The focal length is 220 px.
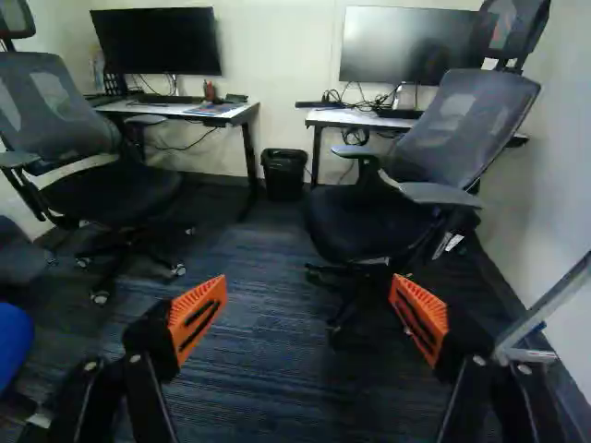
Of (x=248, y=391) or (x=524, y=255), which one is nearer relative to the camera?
(x=248, y=391)

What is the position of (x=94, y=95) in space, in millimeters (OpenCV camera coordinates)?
(-1644, -1072, 1684)

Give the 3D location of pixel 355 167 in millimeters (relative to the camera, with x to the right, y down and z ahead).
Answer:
(456, -564, 1946)

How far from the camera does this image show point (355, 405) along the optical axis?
0.834 metres

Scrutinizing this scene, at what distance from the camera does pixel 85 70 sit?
161.0 cm

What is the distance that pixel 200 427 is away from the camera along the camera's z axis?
0.765m

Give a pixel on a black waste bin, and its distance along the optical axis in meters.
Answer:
[283, 173], 1.838 meters

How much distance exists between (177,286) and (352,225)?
1.030 metres

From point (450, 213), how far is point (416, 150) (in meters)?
0.338

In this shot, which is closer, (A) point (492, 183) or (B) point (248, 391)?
(B) point (248, 391)

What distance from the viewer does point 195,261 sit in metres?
1.389

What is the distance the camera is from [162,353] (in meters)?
0.112

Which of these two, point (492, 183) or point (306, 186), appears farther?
point (306, 186)

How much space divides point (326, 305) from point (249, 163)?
132.1cm

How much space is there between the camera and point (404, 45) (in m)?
1.258

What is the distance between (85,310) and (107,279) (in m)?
0.176

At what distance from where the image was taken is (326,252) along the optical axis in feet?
2.650

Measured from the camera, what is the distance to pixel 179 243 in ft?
4.970
